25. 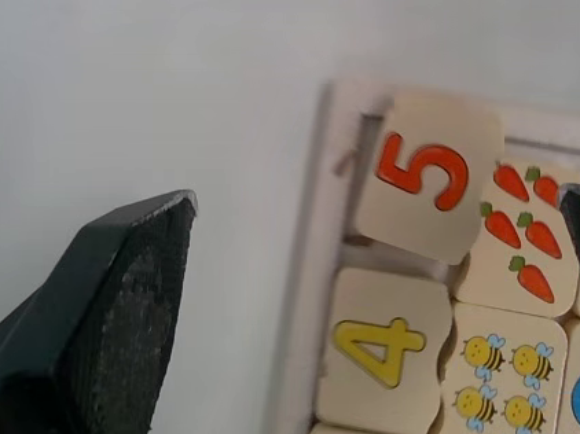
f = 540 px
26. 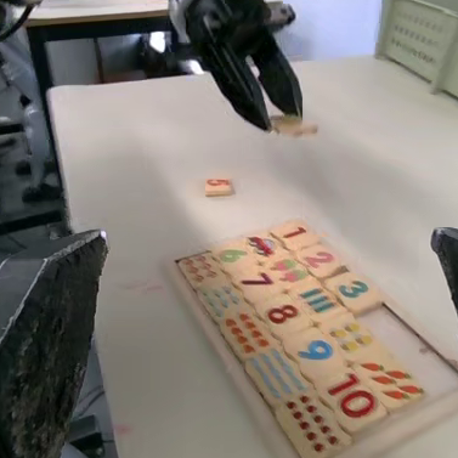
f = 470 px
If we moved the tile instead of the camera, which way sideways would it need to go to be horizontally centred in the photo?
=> Left
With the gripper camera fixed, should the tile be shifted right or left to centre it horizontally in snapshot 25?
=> Left
